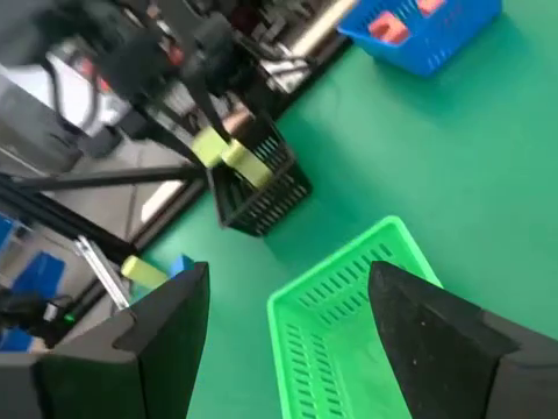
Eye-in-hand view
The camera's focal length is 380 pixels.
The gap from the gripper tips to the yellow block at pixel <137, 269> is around 42.9 centimeters.
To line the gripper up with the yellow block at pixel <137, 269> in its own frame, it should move 16.4 centimeters to the left and 19.3 centimeters down.
